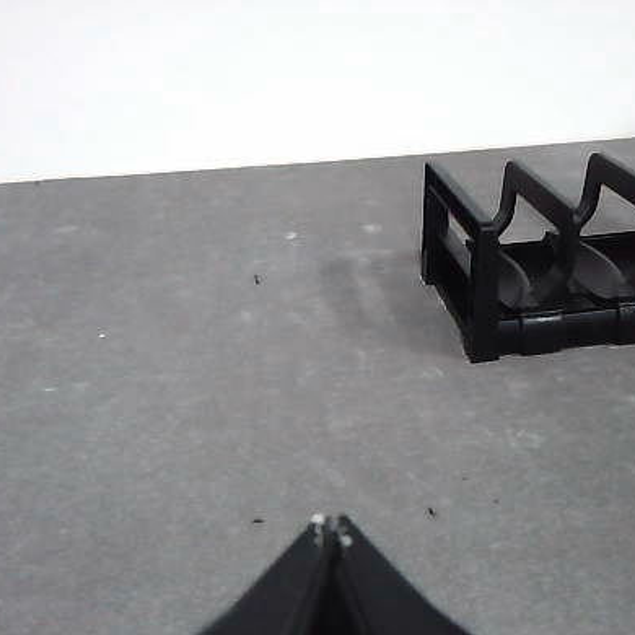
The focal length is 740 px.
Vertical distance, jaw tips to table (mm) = 115
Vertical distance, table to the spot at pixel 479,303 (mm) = 34
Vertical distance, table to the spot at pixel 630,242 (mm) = 17
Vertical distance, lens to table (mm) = 209
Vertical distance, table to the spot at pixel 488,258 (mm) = 59
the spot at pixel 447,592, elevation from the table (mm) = 0
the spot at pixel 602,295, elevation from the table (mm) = 18
